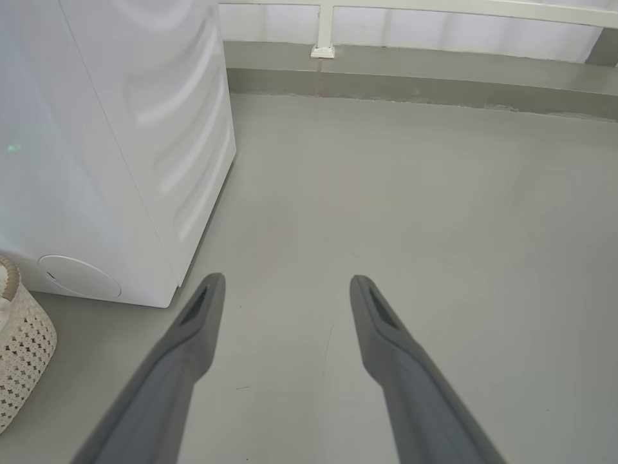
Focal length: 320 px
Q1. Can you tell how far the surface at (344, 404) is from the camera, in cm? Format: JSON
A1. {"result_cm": 37.5}

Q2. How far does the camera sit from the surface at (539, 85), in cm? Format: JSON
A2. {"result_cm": 87.5}

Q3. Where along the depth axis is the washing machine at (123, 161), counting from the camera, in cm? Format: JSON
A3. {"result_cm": 28.5}

